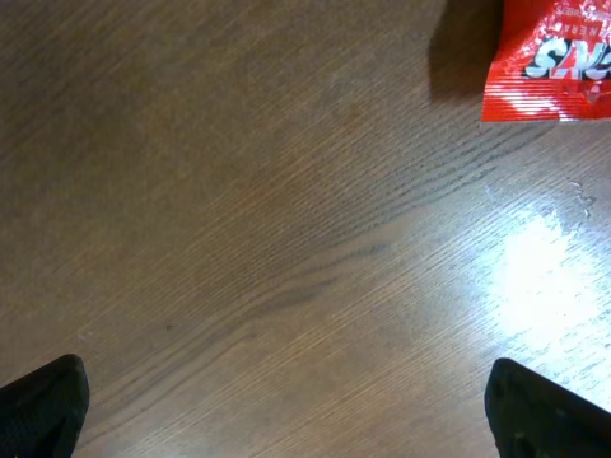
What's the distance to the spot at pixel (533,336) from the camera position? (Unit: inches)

10.7 in

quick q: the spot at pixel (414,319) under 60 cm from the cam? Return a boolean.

true

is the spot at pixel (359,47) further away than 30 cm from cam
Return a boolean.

false

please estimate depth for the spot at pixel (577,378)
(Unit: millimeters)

284 mm

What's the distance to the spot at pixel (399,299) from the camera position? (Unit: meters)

0.259 m

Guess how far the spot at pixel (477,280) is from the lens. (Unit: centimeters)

26.0 cm

